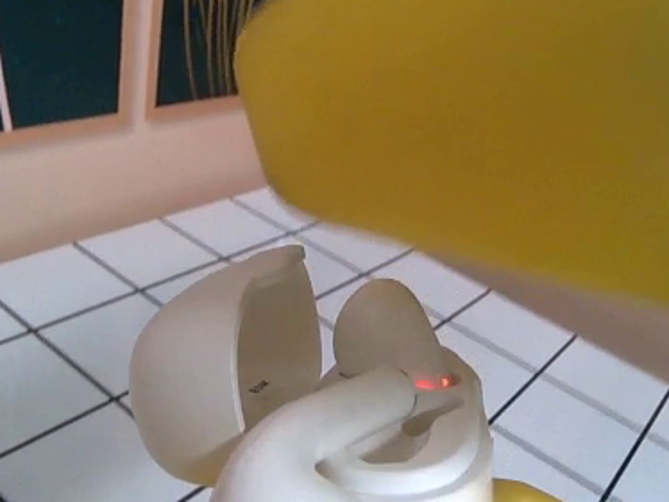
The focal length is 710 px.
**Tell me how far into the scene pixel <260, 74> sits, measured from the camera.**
Approx. 5.6cm

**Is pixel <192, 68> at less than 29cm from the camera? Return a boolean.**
False

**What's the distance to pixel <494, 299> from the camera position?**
Approx. 73.0cm

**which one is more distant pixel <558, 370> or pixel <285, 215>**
Pixel <285, 215>

